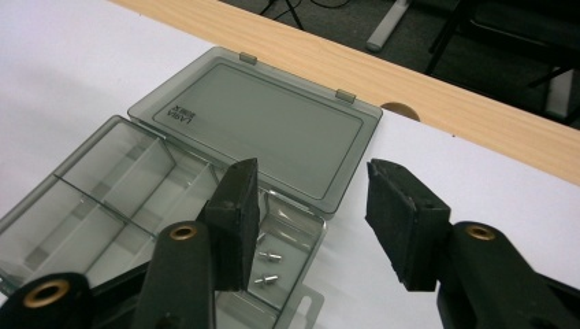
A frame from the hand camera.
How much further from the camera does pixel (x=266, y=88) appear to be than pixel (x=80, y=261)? approx. 9.7cm
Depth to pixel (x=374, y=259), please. approx. 23.1cm
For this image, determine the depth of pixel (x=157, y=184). approx. 25.9cm
